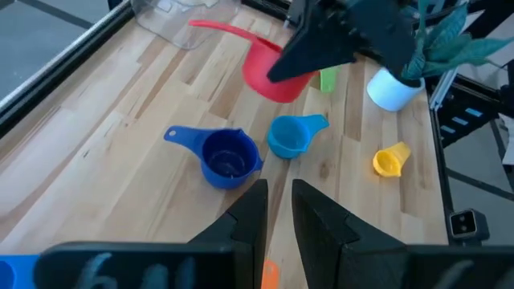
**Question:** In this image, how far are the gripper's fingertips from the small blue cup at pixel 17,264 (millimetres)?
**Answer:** Around 329 mm to the small blue cup at pixel 17,264.

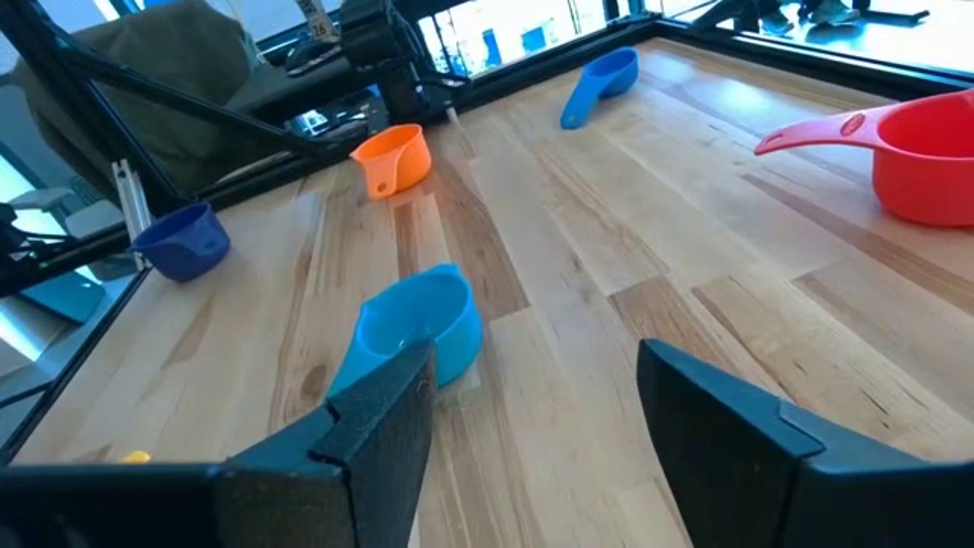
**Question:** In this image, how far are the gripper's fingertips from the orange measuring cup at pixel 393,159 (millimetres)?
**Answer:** Around 424 mm to the orange measuring cup at pixel 393,159.

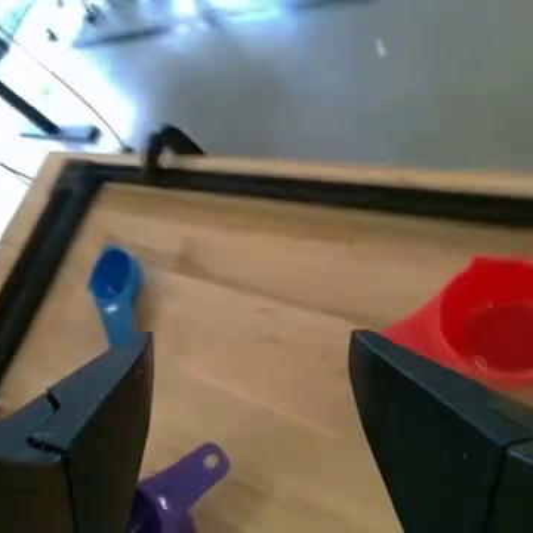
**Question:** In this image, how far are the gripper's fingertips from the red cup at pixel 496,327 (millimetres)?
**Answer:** Around 276 mm to the red cup at pixel 496,327.

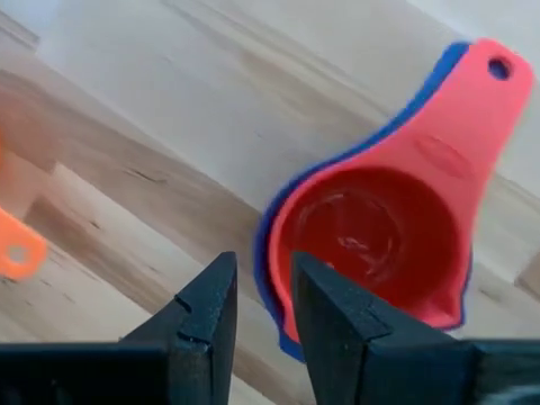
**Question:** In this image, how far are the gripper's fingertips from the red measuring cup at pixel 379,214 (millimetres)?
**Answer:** Around 96 mm to the red measuring cup at pixel 379,214.

